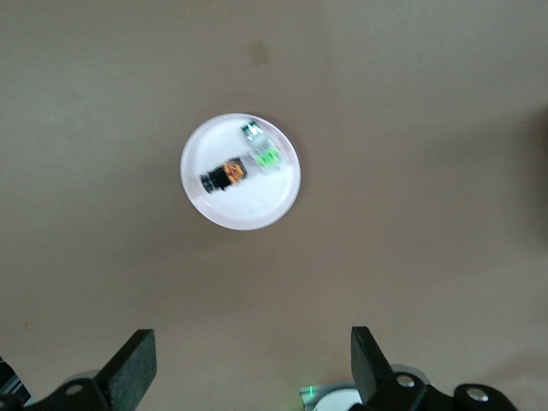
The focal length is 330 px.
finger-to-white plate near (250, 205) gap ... 15.3 inches
